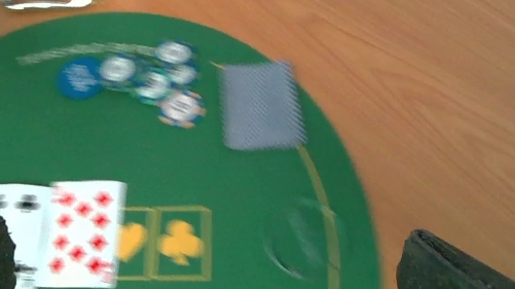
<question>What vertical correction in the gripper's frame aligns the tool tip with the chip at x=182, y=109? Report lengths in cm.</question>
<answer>down by 10.8 cm</answer>
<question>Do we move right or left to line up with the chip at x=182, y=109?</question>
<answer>left</answer>
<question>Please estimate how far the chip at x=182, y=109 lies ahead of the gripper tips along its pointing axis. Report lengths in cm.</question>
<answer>roughly 26.2 cm</answer>
